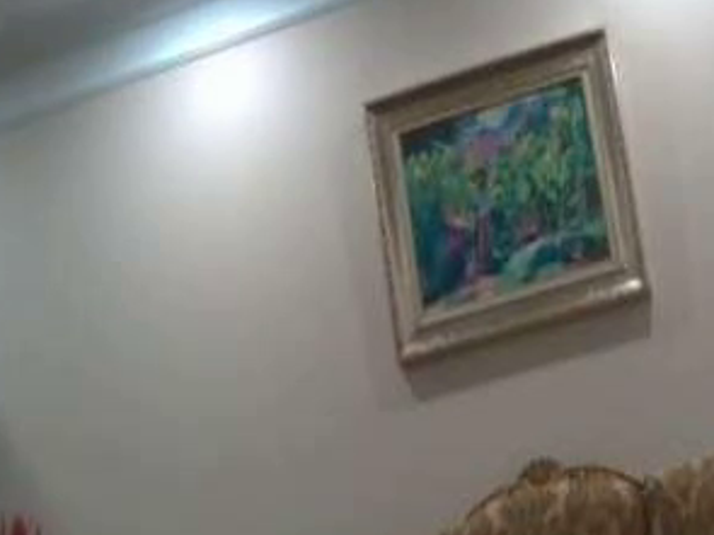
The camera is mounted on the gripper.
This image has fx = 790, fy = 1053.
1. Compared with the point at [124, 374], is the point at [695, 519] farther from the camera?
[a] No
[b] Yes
a
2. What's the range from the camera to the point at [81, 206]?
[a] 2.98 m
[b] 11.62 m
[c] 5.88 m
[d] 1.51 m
a
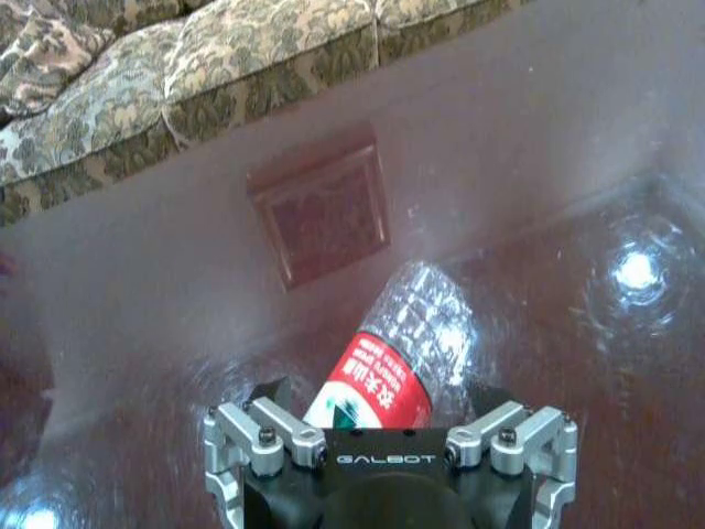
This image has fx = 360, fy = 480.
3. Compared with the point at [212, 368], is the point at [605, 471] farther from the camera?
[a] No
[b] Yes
a
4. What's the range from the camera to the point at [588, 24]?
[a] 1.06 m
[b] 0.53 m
b
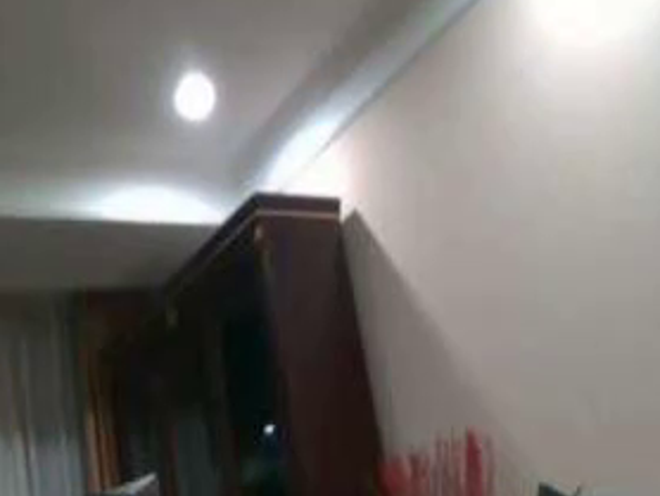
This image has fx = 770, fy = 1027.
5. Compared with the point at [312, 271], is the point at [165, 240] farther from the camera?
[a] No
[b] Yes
b
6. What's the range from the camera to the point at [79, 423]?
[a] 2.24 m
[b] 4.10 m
b
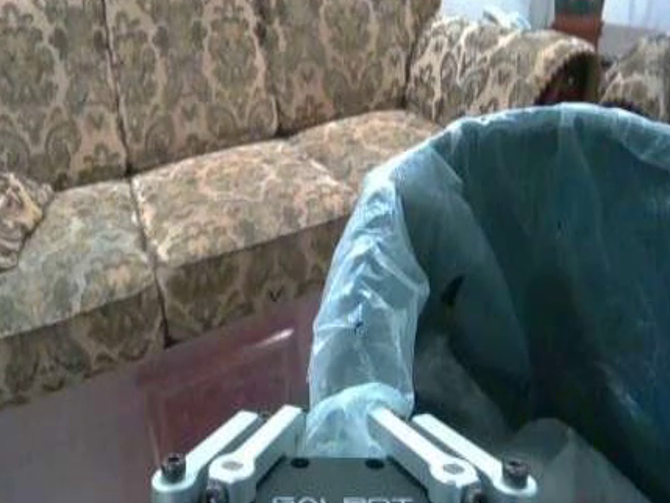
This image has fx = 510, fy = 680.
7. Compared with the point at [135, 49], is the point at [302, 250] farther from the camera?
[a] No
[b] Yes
a
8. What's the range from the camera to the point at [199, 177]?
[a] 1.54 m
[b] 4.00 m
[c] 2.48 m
a
